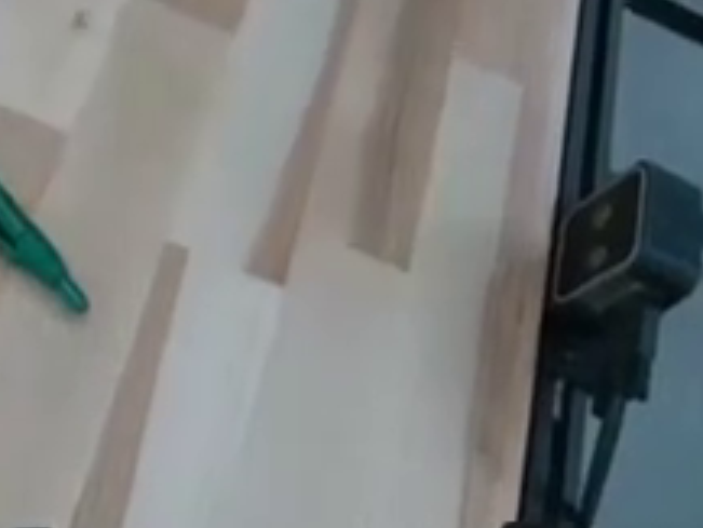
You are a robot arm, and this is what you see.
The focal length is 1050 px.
Prompt: Which is nearer in depth, the spot at (584, 121) or the spot at (306, 260)?
Response: The spot at (306, 260)

Prompt: For this photo, is the spot at (53, 503) or the spot at (600, 273) closer to the camera?
Response: The spot at (53, 503)

Prompt: Who's closer to the camera, the spot at (40, 468) or the spot at (173, 92)?
Response: The spot at (40, 468)

